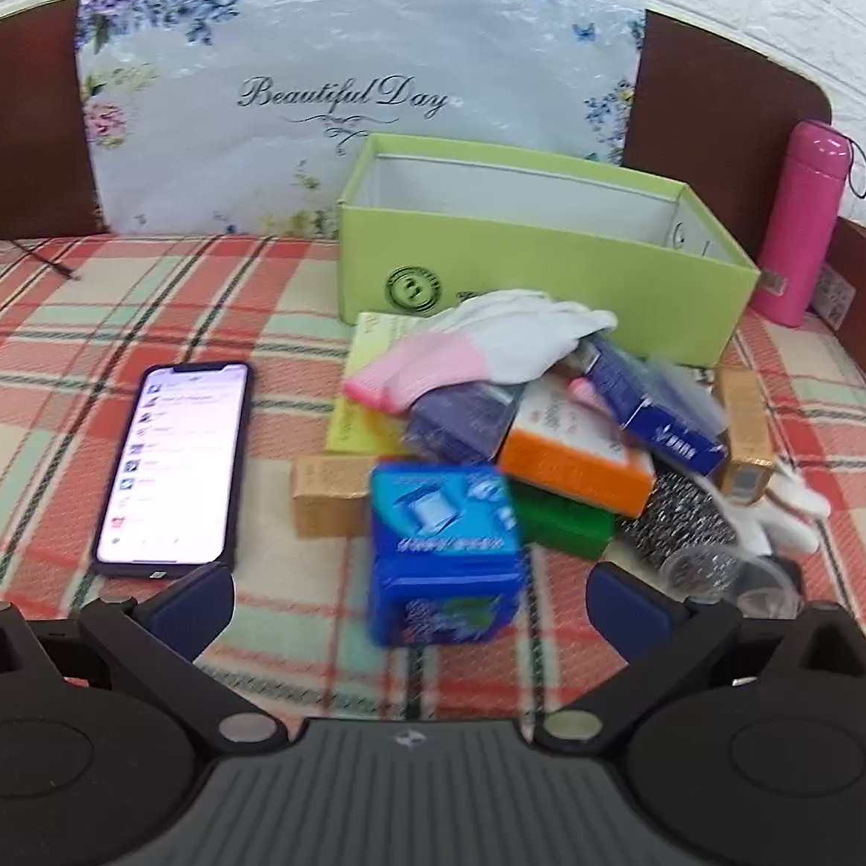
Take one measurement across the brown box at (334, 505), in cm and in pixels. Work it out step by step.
True size ≈ 3.8 cm
Edges: (334, 455), (334, 536)
Size in pixels = 536 − 455 = 81 px
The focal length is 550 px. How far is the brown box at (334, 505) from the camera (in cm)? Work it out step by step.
Distance = focal length × true size ÷ size in pixels = 550 × 3.8 ÷ 81 = 25.8 cm
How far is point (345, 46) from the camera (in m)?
0.361
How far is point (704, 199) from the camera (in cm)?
42.8
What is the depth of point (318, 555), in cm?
24.6
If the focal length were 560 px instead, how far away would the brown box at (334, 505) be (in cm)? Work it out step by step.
Distance = focal length × true size ÷ size in pixels = 560 × 3.8 ÷ 81 = 26.3 cm
